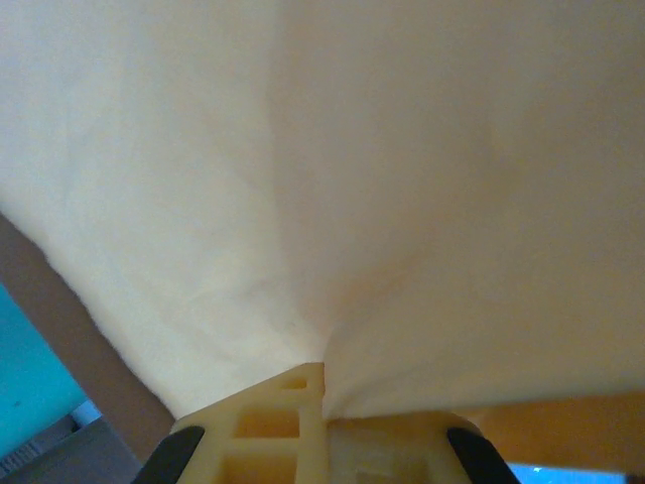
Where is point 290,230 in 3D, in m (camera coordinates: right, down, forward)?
(-0.006, -0.002, 0.081)

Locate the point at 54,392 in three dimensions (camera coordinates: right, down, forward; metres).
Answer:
(-0.155, 0.088, 0.229)

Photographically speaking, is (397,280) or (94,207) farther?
(94,207)

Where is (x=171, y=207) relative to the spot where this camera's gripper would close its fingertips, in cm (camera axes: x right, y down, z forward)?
(-3.9, -4.3, 0.7)

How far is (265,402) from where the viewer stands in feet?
0.238

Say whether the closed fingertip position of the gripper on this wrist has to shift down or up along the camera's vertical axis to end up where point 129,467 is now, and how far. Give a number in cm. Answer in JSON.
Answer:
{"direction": "down", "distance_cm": 10.7}

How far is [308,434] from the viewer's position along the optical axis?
62 millimetres

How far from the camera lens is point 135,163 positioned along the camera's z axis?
102 mm

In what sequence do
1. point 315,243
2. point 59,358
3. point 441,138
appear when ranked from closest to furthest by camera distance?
point 441,138, point 315,243, point 59,358

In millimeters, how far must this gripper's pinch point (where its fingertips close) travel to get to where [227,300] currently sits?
34

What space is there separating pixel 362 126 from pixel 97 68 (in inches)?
2.80

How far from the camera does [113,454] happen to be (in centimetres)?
24.9

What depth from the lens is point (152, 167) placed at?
0.098 m

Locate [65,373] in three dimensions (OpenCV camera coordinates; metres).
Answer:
(-0.149, 0.077, 0.229)

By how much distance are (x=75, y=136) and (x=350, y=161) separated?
0.291 ft

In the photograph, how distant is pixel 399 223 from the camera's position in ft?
0.220

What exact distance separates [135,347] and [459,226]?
0.126 meters

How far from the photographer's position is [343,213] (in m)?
0.071

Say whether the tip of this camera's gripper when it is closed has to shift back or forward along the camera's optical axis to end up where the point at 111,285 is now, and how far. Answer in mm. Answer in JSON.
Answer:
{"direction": "forward", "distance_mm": 42}

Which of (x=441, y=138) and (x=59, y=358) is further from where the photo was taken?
(x=59, y=358)

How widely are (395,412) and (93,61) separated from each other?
102 millimetres

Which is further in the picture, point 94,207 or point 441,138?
point 94,207

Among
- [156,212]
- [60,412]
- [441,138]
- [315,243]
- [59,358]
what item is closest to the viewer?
[441,138]

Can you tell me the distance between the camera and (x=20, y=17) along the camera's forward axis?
10.0cm

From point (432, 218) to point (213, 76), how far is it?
0.159 ft

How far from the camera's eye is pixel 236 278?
99 millimetres
